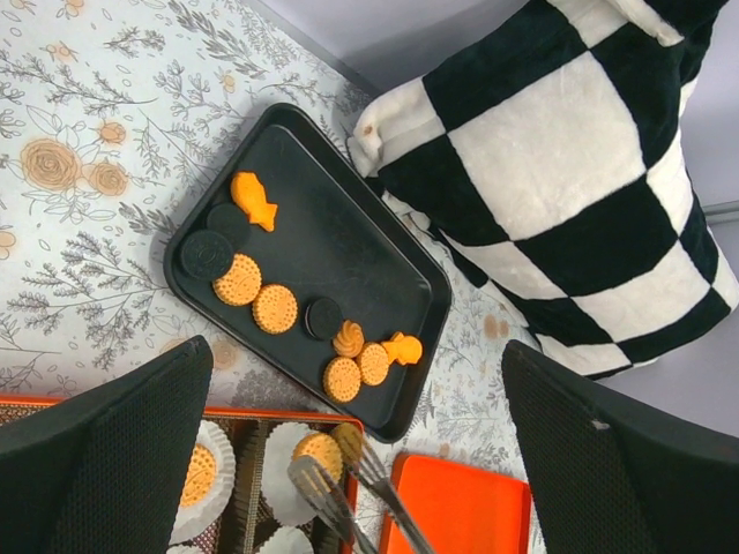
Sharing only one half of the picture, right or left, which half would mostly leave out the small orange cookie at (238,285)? right
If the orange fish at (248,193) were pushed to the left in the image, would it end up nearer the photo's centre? no
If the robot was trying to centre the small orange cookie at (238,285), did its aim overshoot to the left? no
